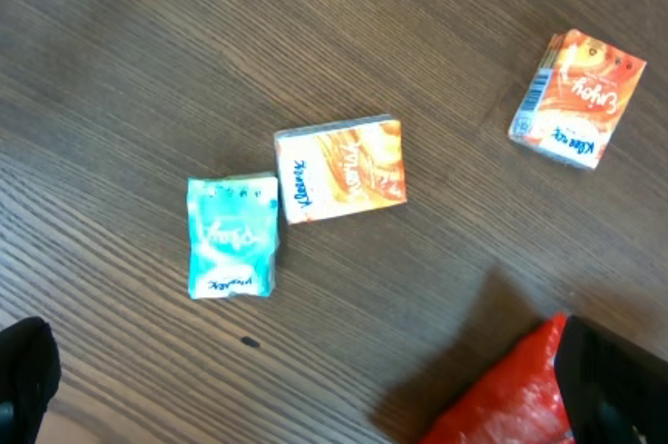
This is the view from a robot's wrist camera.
Input: To pick up the small orange carton at [587, 79], how wide is it across?
Output: About 56 mm, judging by the image.
Input: Is the packet at [233, 207]'s width under 77 mm?
Output: Yes.
Input: Based on this photo, what's the distance between the barcode at [539, 87] and the packet at [233, 207]?
Output: Straight line: 201 mm.
